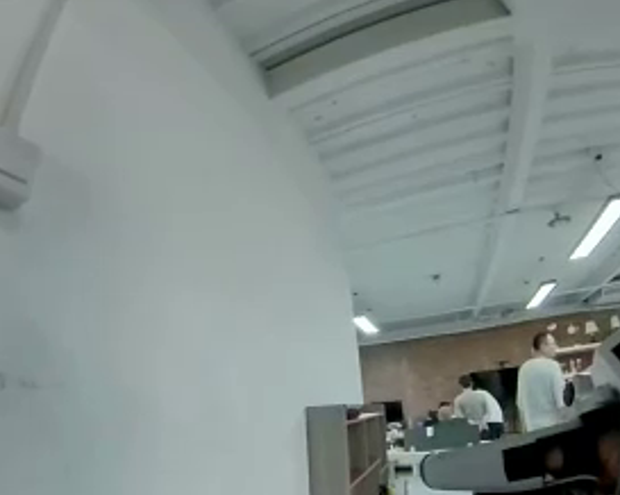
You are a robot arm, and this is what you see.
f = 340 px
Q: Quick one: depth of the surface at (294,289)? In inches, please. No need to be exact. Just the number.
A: 52
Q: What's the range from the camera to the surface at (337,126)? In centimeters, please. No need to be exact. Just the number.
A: 239
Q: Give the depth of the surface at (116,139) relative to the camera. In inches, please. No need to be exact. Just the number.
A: 25
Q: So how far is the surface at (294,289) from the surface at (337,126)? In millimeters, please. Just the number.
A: 1459
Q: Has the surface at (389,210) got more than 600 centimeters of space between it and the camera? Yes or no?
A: no
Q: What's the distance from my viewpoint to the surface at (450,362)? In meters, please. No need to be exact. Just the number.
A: 6.10
